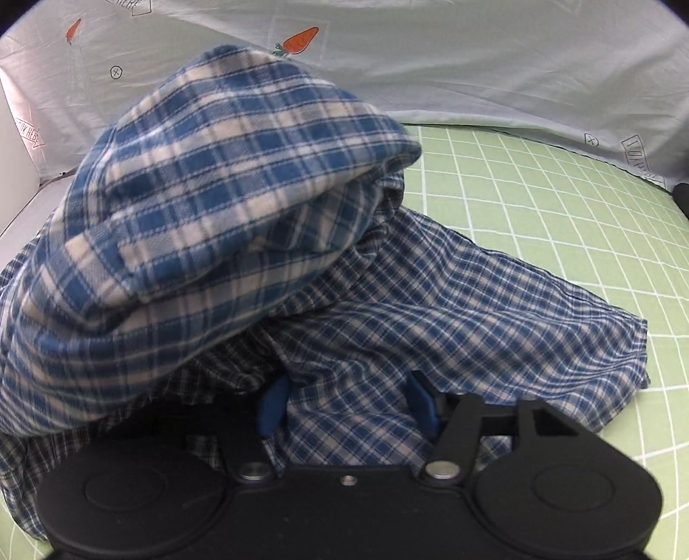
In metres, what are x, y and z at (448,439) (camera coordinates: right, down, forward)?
(0.023, 0.032, 0.067)

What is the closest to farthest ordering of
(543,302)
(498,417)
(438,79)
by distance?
(498,417), (543,302), (438,79)

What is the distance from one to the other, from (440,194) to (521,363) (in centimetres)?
19.6

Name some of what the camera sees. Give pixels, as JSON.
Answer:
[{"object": "shirt", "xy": [388, 310]}]

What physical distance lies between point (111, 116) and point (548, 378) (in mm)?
706

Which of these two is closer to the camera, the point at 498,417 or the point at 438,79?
the point at 498,417

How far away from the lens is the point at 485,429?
3.26 inches

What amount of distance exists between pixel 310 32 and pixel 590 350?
0.464 metres

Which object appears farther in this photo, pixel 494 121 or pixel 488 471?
pixel 494 121

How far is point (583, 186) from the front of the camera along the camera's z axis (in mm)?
295

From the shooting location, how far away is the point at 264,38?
1.044ft

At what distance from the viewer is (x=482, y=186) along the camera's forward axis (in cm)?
28.6

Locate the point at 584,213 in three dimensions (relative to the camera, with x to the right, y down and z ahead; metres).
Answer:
(0.245, -0.092, 0.261)

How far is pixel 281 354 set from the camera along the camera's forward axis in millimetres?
123

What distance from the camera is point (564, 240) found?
0.234 metres

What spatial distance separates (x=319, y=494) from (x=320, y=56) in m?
0.474

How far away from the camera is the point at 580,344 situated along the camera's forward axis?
131mm

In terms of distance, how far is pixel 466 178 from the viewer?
0.295 m
